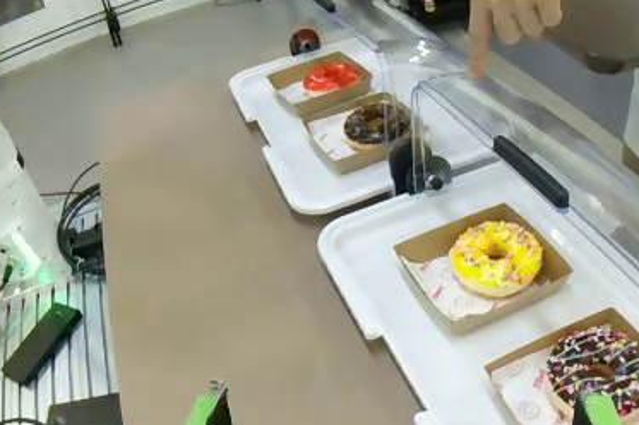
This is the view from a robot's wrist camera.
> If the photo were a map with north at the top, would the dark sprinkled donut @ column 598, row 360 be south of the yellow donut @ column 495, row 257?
yes
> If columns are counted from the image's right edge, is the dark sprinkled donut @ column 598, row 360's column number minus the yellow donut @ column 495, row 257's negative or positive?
negative
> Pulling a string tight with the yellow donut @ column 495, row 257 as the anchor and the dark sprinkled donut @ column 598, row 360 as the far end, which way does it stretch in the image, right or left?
right
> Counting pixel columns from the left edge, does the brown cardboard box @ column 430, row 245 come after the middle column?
yes
